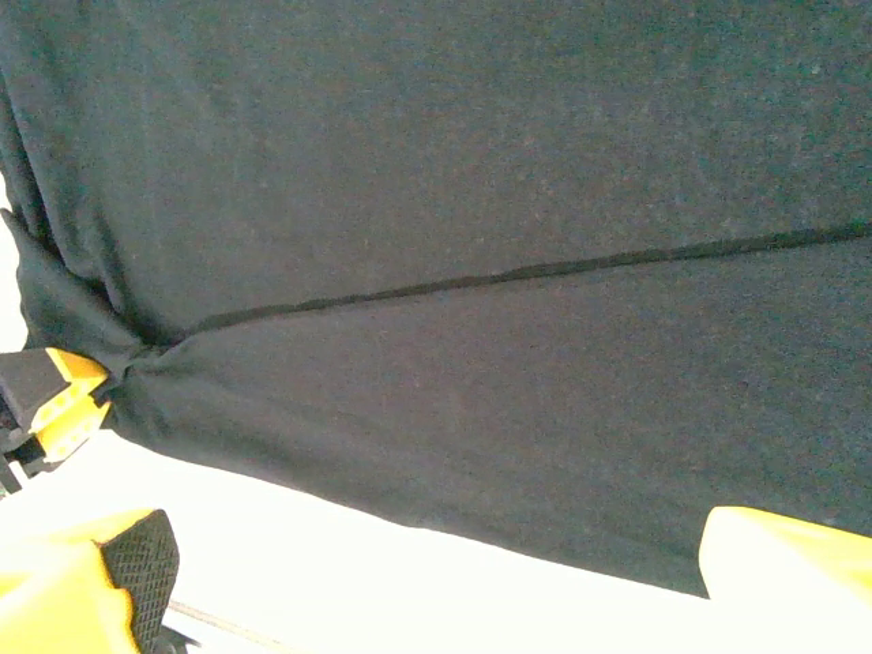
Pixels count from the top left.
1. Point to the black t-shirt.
(477, 164)
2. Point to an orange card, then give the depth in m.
This photo doesn't show any orange card.
